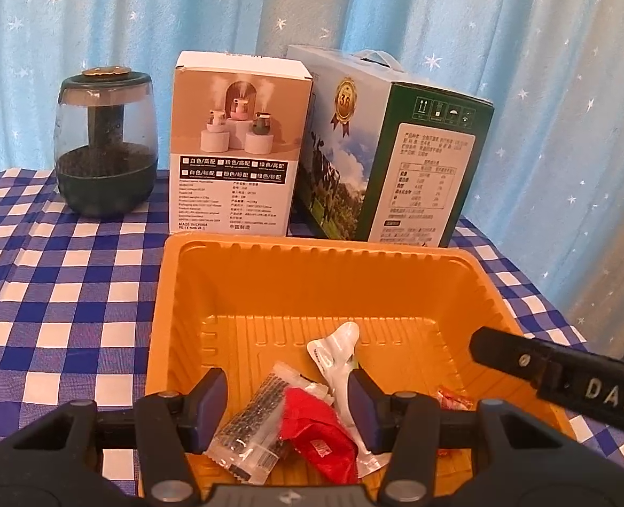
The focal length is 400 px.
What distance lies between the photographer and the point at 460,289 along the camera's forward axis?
0.35m

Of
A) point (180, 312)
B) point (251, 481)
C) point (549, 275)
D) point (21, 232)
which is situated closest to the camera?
point (251, 481)

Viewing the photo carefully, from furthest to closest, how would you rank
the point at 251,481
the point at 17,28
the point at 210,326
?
the point at 17,28 > the point at 210,326 > the point at 251,481

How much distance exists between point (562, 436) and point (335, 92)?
38.0 centimetres

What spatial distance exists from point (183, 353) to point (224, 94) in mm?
242

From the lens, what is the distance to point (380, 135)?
1.067 ft

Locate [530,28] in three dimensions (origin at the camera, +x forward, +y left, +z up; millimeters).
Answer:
(573, -410, 422)

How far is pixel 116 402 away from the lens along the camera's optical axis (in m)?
0.24

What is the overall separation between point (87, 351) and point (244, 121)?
0.25 meters

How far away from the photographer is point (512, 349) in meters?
0.17

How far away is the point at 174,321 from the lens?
0.23 metres

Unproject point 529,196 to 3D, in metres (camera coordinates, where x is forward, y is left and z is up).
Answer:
(0.753, -0.463, 0.126)

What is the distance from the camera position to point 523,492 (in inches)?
2.06

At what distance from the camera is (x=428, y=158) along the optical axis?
0.35 meters

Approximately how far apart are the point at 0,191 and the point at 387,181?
50.3 cm

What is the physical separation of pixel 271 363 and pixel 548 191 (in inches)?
28.59

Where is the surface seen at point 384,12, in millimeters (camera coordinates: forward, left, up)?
(590, -130, 416)

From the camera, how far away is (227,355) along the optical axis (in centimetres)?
29.2

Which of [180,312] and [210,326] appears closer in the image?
[180,312]

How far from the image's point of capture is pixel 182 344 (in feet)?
0.79

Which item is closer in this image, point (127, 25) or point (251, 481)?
point (251, 481)

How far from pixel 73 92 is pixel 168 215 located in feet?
0.60
